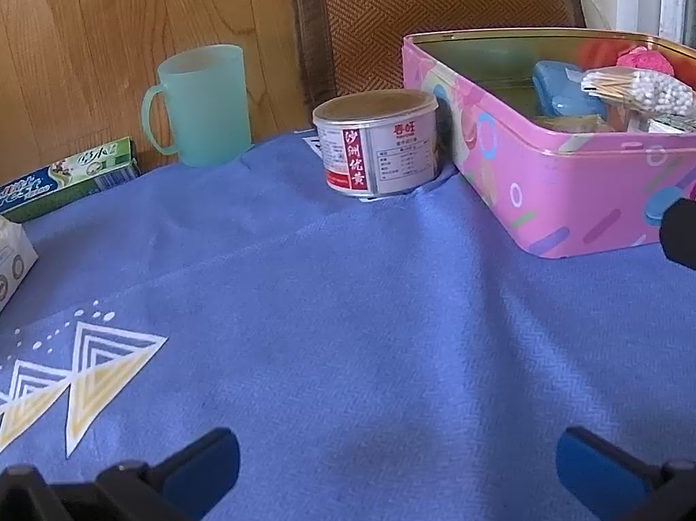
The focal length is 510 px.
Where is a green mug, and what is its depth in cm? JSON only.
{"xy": [202, 105], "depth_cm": 37.6}
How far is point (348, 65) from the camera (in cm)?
46.5
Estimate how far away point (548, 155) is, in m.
0.21
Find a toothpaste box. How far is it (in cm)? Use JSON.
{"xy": [65, 181], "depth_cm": 37.9}
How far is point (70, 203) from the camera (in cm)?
39.0
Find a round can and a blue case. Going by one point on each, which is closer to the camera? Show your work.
Round can: pixel (374, 142), depth: about 28.9 cm
Blue case: pixel (562, 95), depth: about 35.3 cm
Depths: 28.9 < 35.3
Closer: round can
